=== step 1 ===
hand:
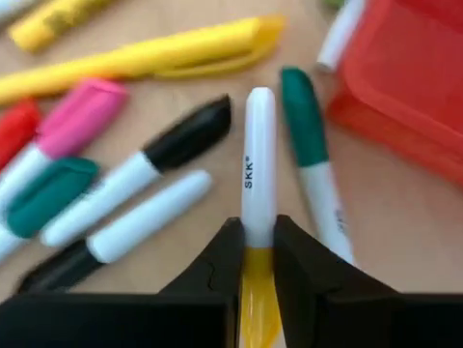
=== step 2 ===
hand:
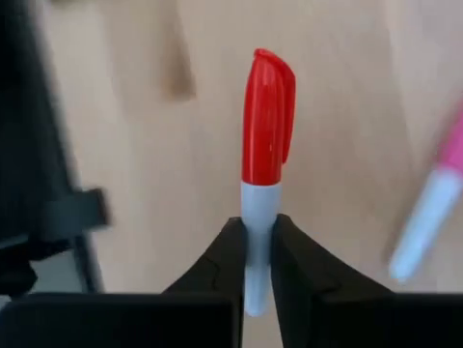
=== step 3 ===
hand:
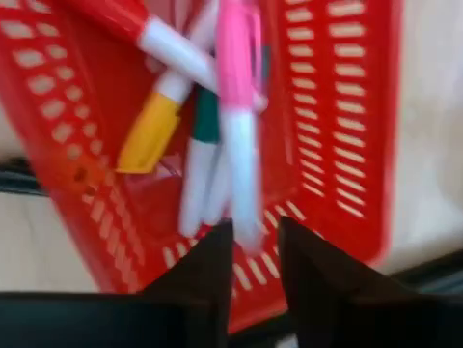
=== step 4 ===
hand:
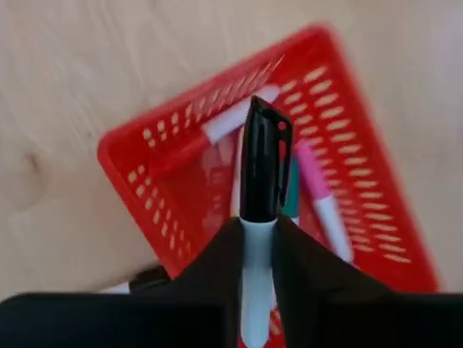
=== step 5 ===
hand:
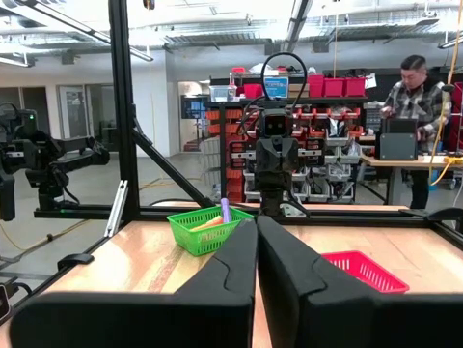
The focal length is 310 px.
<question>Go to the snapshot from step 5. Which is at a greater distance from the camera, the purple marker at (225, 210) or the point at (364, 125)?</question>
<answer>the point at (364, 125)</answer>
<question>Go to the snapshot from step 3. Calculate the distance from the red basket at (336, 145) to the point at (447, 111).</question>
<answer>~4.9 inches</answer>
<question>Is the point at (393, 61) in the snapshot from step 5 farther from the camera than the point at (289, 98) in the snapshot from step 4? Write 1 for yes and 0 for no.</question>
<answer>1</answer>
